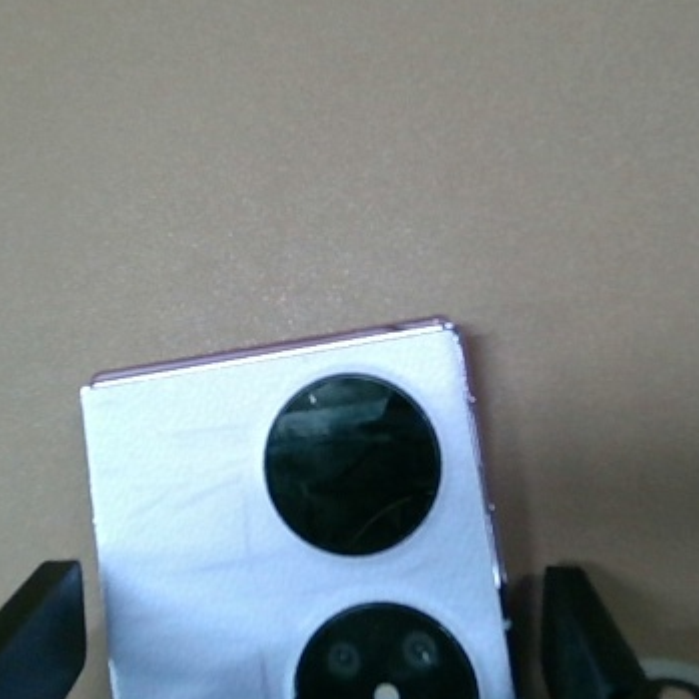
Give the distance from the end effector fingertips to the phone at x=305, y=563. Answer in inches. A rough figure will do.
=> About 1 inch
